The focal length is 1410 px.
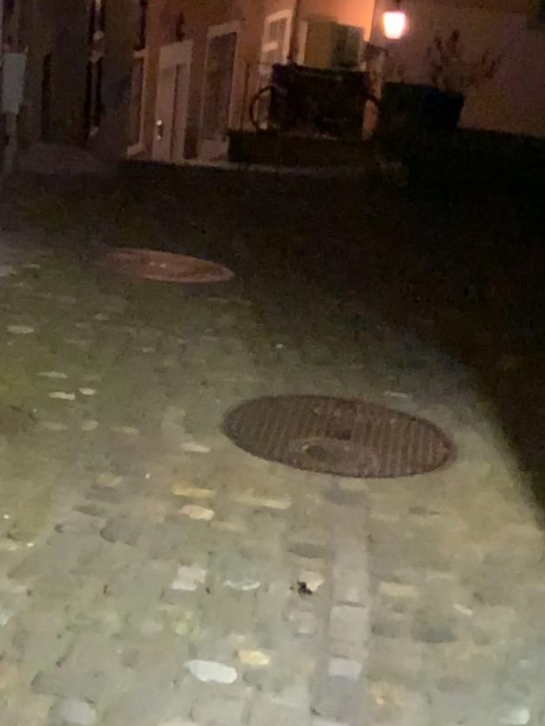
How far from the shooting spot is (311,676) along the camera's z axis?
2.73m

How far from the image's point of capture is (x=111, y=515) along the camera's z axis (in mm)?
3392

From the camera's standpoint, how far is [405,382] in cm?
482

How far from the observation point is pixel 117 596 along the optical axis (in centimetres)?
296

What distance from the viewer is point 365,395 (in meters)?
4.62

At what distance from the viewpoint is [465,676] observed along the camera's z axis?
2812mm

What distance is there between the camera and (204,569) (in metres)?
3.16

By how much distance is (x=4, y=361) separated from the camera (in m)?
4.46

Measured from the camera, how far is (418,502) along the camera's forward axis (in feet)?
12.3
